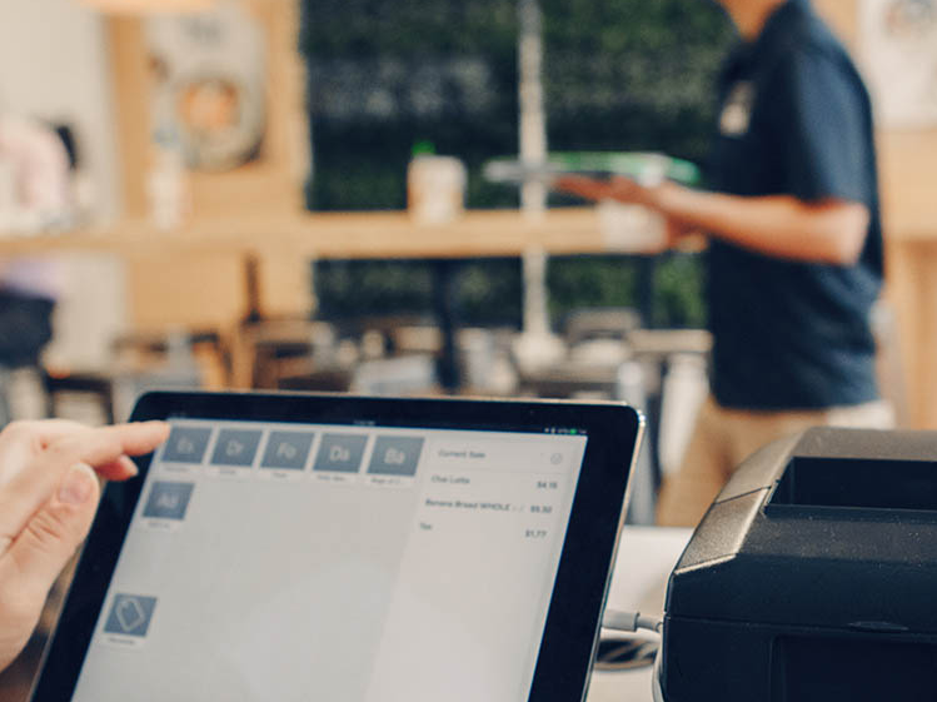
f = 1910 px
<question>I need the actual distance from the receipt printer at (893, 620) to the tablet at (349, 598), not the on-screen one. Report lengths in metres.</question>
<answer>0.204</answer>
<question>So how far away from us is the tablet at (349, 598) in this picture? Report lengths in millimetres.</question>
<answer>704</answer>
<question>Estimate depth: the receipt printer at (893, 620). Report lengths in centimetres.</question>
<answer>62.6</answer>
